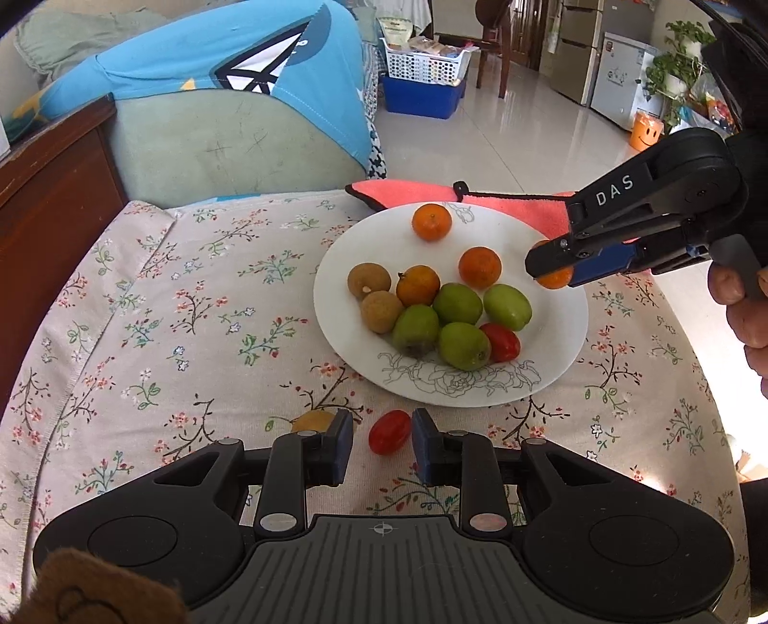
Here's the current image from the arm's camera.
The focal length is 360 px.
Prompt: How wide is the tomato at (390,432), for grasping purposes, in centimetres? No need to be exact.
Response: 2cm

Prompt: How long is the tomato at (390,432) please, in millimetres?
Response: 27mm

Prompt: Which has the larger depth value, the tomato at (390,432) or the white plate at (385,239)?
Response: The white plate

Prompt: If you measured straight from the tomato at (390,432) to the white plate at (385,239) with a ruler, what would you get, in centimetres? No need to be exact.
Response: 17cm

